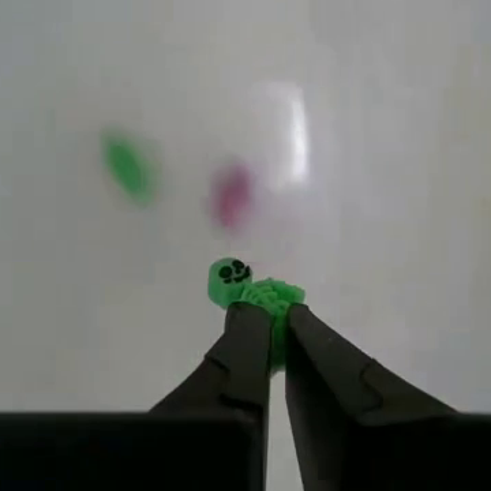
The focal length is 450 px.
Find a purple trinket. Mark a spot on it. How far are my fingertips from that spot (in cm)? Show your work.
Where the fingertips would meet: at (276, 323), depth ≈ 10.9 cm
Purple trinket: at (231, 194), depth ≈ 24.2 cm
Ahead = object depth - fingertip depth = 24.2 - 10.9 = 13.3 cm
Right of the fingertips ≈ -1.2 cm
Down from the fingertips ≈ -4.7 cm
Total distance = sqrt(ahead^2 + right^2 + down^2) = sqrt(13.3^2 + (-1.2)^2 + (-4.7)^2) = 14.2 cm
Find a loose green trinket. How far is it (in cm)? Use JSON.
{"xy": [126, 165], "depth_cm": 23.4}
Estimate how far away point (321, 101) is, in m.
0.24
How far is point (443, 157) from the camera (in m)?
0.25
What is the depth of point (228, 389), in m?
0.07
